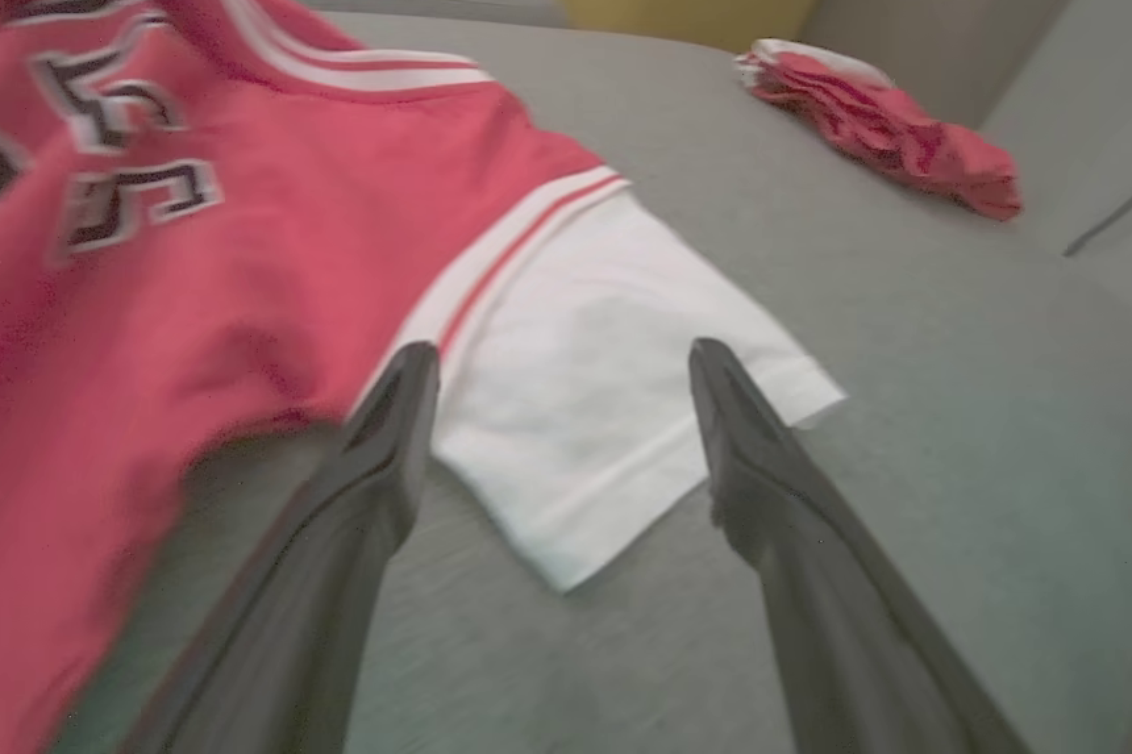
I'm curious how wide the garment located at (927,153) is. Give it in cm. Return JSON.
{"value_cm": 4.7}
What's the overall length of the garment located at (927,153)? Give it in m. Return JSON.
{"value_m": 0.207}
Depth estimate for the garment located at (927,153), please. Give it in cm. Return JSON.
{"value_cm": 37.7}
